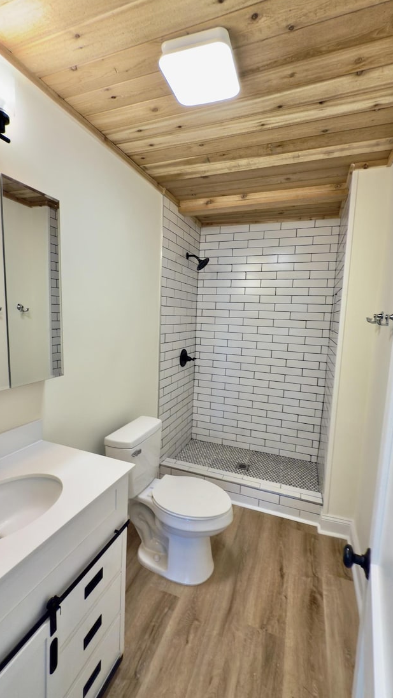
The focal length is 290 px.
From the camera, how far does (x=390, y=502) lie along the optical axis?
56 cm

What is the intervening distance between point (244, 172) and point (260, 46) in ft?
2.79

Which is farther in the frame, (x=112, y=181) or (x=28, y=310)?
(x=112, y=181)

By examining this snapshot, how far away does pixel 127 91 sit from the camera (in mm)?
1216

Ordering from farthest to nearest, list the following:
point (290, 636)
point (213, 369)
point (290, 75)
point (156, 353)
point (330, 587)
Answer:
point (213, 369), point (156, 353), point (330, 587), point (290, 636), point (290, 75)

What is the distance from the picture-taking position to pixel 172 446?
2.62m

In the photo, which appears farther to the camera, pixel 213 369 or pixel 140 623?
pixel 213 369

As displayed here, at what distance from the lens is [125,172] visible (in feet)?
5.61

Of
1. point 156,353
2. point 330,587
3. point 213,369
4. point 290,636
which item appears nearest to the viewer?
point 290,636

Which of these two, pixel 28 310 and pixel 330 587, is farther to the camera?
pixel 330 587

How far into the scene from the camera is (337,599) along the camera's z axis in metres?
1.54

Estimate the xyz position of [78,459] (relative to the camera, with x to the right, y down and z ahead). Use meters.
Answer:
(-0.47, 0.44, 1.14)

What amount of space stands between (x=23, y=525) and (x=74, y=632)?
0.36 metres

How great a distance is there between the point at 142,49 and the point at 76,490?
5.09ft

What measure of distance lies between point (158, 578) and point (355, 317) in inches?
76.1

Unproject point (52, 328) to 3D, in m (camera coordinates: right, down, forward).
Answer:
(-0.64, -0.09, 1.28)

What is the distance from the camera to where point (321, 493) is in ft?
7.08

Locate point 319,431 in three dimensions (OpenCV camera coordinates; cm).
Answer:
(111, 74, 262)

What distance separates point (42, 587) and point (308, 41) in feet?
6.09

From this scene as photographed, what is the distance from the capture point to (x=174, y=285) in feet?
7.94

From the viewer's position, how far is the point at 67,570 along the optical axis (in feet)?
2.79

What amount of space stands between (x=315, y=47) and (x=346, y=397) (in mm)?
1711

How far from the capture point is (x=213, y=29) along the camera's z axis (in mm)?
915
